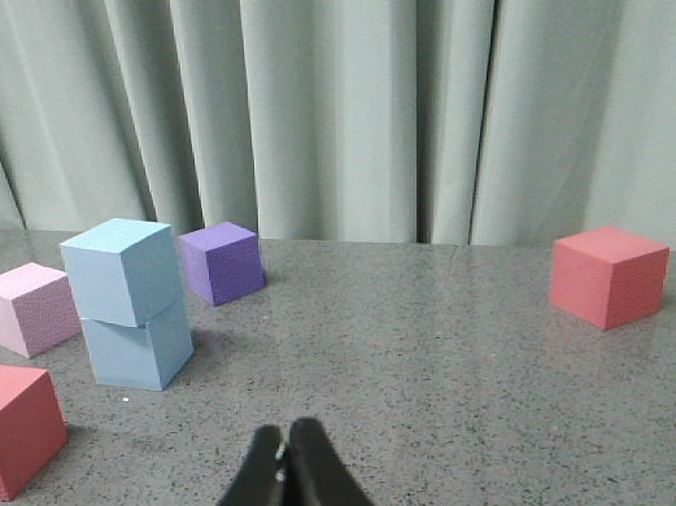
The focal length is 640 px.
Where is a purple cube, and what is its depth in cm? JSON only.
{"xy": [218, 253], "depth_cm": 61.4}
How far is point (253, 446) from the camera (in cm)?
10.3
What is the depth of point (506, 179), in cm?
67.2
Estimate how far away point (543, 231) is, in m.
0.711
